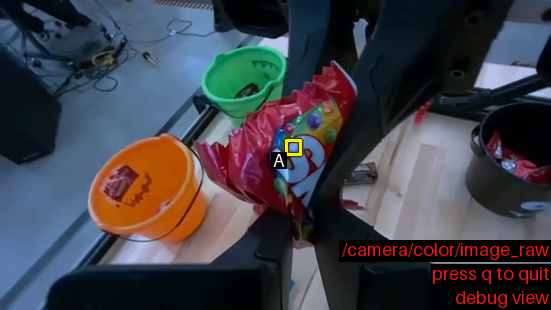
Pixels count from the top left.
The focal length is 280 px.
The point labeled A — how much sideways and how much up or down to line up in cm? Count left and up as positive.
(0.6, 3.1)
